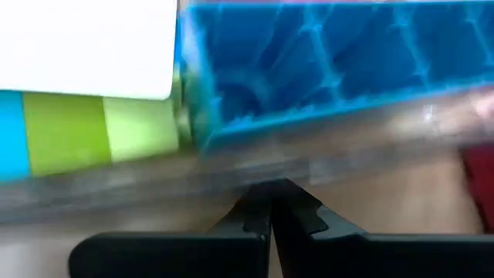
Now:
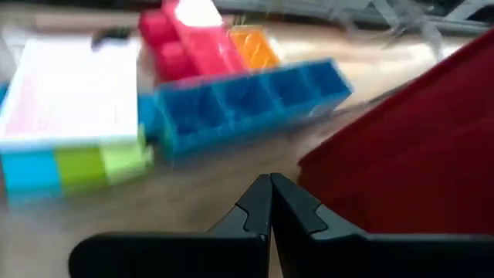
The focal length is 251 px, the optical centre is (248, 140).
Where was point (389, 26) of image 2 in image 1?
out of view
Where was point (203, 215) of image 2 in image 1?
hidden
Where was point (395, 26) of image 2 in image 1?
out of view
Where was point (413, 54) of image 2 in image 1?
out of view
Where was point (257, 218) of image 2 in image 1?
on the gripper
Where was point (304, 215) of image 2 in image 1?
on the gripper
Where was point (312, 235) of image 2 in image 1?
on the gripper
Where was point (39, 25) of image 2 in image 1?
out of view
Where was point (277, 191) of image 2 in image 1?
on the gripper
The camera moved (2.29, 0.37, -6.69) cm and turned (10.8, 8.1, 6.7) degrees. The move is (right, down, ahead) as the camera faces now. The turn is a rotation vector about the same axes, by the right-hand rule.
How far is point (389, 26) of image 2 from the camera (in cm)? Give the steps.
Same point in image 1: out of view, so can't triangulate
Depth by eye ≈ 38.3 cm
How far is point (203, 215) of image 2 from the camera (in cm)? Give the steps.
Same point in image 1: hidden, so can't triangulate
Depth by eye ≈ 17.4 cm
